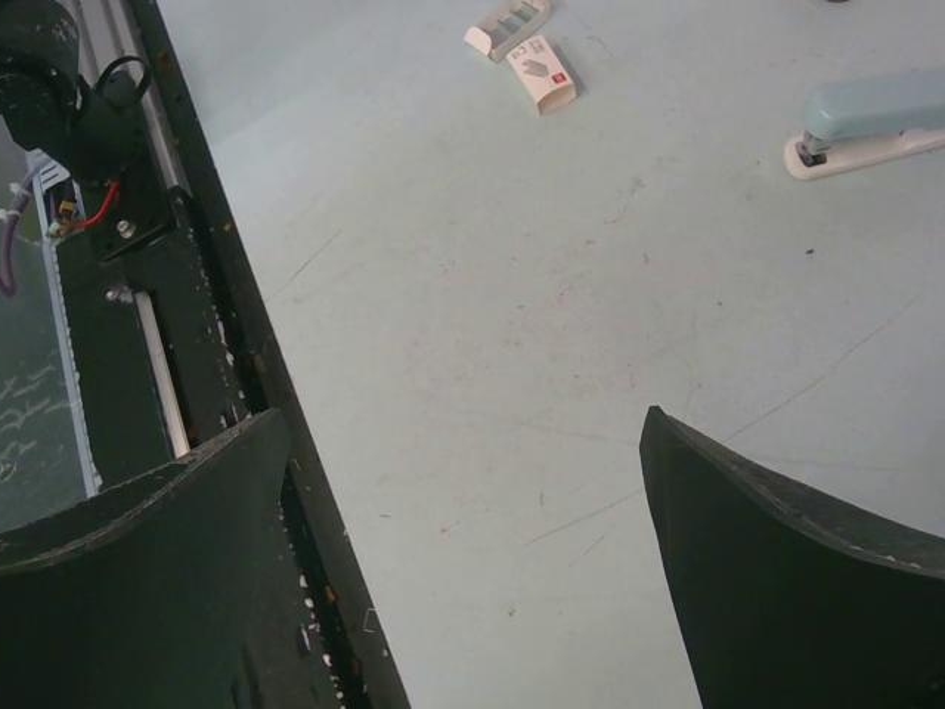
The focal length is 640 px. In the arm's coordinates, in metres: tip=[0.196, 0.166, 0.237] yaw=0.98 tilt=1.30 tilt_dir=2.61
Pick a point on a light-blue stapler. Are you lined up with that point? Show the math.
Light-blue stapler: pixel (877, 118)
Spot straight below the gripper: (556, 538)
Error right in the image ≈ 0.195 m
Error up in the image ≈ 0.213 m
Image right, in the arm's axes = (cos(yaw), sin(yaw)) = (cos(0.98), sin(0.98)) = (0.557, 0.830)
Image up, in the arm's axes = (-sin(yaw), cos(yaw)) = (-0.830, 0.557)
Move = error right × image right + error up × image up = 0.195 × (0.557, 0.830) + 0.213 × (-0.830, 0.557) = (-0.068, 0.280) m
Target = tip + move = (0.196, 0.166) + (-0.068, 0.280) = (0.128, 0.446) m
Length of the move = √((-0.068)² + 0.280²) = 0.288 m
Lined up (within 0.02 m)? 0.288 ≥ 0.02, so no
